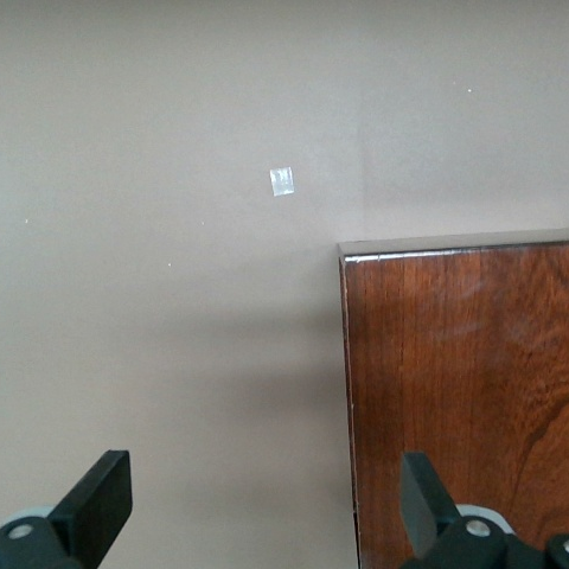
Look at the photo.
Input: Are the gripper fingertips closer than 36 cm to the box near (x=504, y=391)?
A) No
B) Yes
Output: B
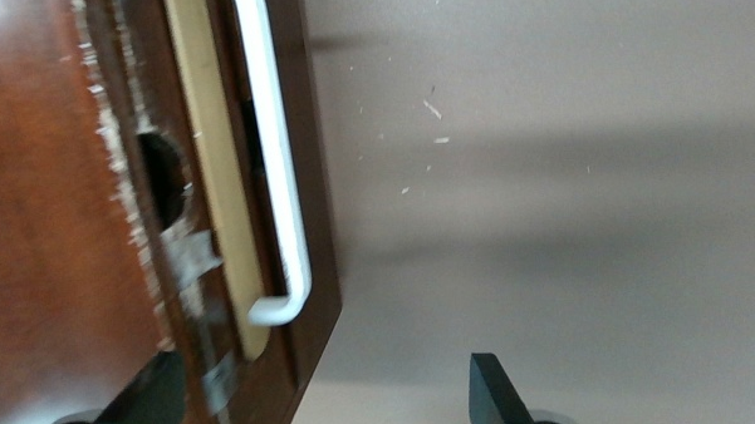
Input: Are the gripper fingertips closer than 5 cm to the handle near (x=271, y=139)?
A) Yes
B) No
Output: B
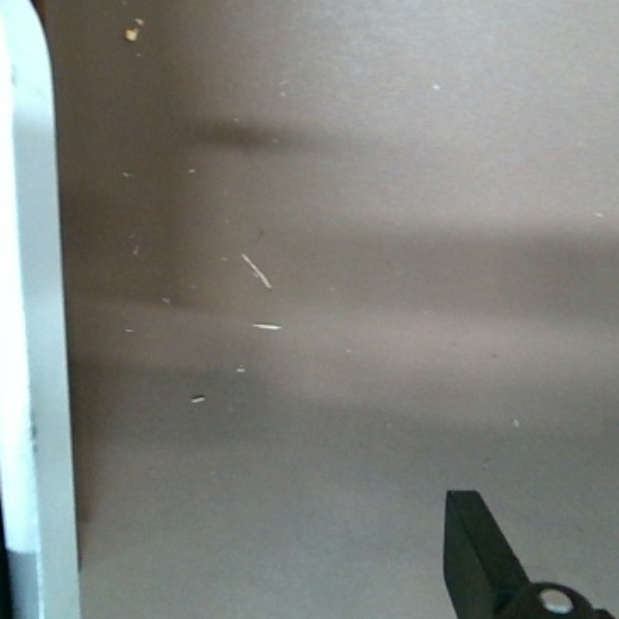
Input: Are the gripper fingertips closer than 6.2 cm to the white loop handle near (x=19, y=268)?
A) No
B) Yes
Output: A
